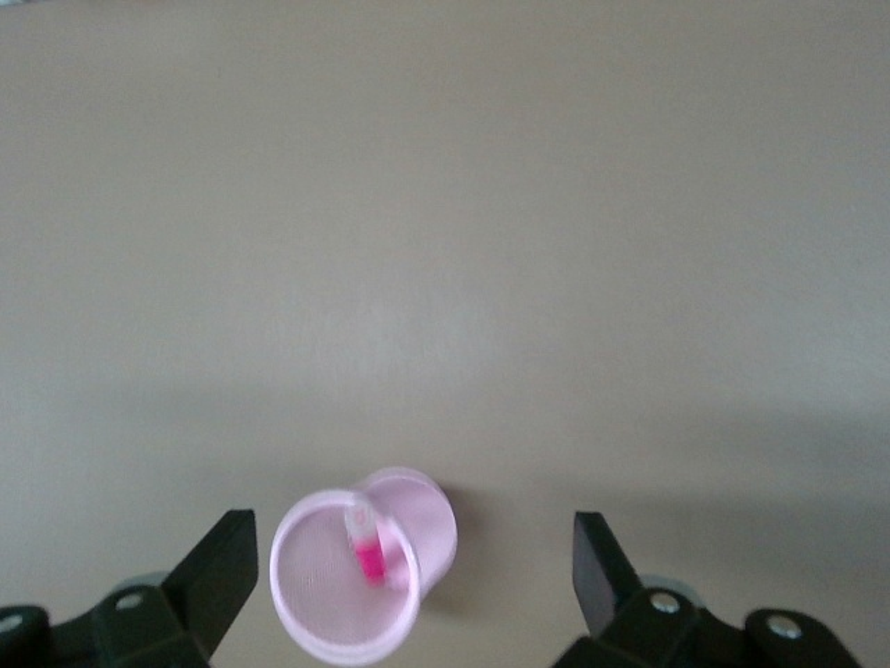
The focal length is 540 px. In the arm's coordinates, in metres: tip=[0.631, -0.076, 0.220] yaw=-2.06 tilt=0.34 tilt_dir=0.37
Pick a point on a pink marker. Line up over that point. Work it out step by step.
Pink marker: pixel (367, 542)
Going straight down, the gripper lands at: (517, 469)
Gap right in the picture ~ -0.089 m
Gap up in the picture ~ -0.042 m
Picture right, in the arm's axes = (cos(yaw), sin(yaw)) = (cos(-2.06), sin(-2.06)) = (-0.470, -0.883)
Picture up, in the arm's axes = (-sin(yaw), cos(yaw)) = (0.883, -0.470)
Move = gap right * picture right + gap up * picture up = -0.089 * (-0.470, -0.883) + (-0.042) * (0.883, -0.470) = (0.005, 0.098) m
Goal = tip + move = (0.631, -0.076) + (0.005, 0.098) = (0.636, 0.022) m
Distance to move = sqrt(0.005**2 + 0.098**2) = 0.098 m
Already lined up (within 0.02 m)? 0.098 >= 0.02, so no
